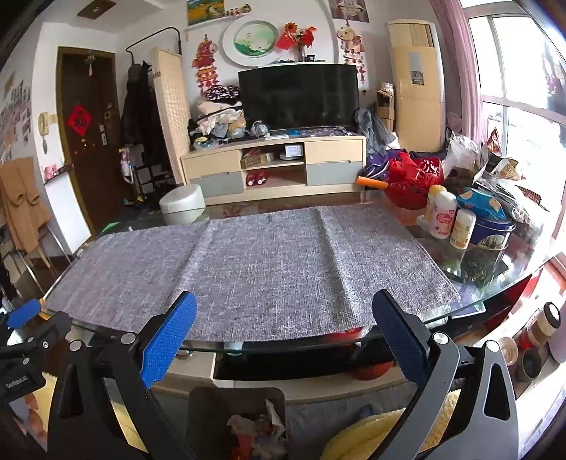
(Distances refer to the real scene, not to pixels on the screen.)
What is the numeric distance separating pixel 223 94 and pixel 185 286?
183.9cm

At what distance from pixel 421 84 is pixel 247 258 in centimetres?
200.2

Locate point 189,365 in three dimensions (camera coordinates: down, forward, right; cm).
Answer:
(29.6, 38.9, -20.8)

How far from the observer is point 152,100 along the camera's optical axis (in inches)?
61.47

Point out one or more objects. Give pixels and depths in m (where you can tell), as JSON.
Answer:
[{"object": "blue tin", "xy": [491, 233]}, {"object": "red basket", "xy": [414, 184], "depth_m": 0.485}]

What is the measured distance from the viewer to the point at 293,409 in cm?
45.2

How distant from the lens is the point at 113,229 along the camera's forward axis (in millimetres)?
682

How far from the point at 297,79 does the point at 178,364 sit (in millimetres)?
2084

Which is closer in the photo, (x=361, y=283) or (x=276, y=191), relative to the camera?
(x=361, y=283)

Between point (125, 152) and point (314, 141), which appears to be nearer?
point (314, 141)

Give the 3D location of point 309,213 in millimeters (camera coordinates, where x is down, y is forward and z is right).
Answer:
(-54, 593, 75)

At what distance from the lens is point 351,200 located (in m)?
0.64

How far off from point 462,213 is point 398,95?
174.1 centimetres

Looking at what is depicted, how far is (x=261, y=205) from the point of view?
2.196 feet

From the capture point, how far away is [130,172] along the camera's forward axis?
1.86 m

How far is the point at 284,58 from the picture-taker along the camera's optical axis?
62.42 inches

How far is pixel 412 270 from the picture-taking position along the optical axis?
1.160 ft

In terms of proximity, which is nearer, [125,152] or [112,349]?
[112,349]
